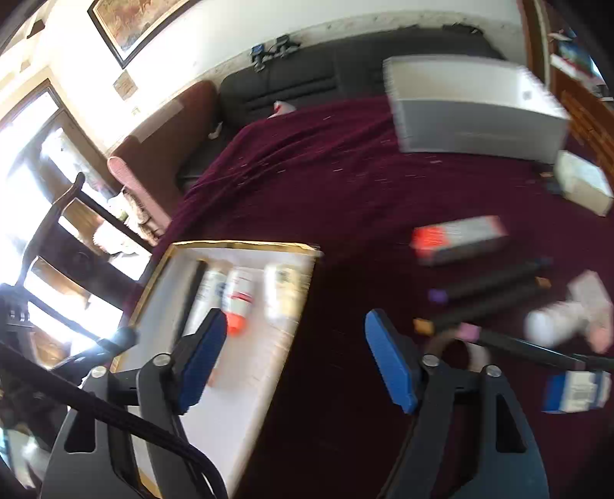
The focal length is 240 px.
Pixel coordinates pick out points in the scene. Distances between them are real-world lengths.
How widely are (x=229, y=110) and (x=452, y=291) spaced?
5.324 ft

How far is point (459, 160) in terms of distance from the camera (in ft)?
0.899

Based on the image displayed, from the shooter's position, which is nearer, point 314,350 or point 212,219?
point 314,350

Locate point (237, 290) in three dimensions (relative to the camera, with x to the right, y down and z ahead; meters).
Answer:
(-0.073, 0.043, 0.241)

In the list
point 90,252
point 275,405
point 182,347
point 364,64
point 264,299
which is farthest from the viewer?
point 364,64

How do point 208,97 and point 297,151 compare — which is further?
point 208,97

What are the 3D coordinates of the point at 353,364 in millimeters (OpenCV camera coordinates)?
(41, 98, 184)

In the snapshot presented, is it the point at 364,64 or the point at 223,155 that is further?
the point at 364,64

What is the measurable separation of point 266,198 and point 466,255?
28.8cm

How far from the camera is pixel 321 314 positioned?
221 mm

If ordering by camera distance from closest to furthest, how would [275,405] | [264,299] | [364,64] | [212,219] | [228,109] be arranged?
[275,405], [264,299], [212,219], [364,64], [228,109]

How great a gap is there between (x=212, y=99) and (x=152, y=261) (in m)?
1.528

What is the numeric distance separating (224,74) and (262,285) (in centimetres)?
179.5

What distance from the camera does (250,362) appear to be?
21.1cm

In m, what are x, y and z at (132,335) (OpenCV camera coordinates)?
(-0.140, 0.069, 0.144)

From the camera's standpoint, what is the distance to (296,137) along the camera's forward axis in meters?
0.443

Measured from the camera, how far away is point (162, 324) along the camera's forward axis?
0.901ft

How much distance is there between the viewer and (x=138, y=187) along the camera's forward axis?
1039 millimetres

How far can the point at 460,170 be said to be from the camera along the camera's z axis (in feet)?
0.869

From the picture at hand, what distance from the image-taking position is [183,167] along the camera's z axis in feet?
4.044

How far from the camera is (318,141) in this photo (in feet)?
1.337

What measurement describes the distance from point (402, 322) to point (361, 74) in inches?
50.27
